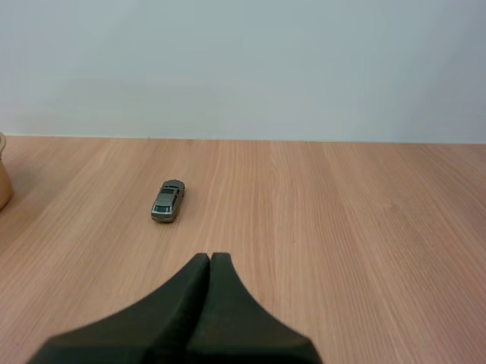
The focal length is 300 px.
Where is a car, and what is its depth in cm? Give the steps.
Location: (168, 200)
Edges: (156, 197), (180, 205)
Size in pixels = √((180 − 156)² + (205 − 197)²) = 25 px
True size ≈ 2.7 cm
Distance = focal length × true size / size in pixels = 300 × 2.7 / 25 = 32.4 cm
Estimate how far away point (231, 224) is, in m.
0.320
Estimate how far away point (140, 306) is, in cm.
6.8
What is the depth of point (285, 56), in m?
0.407
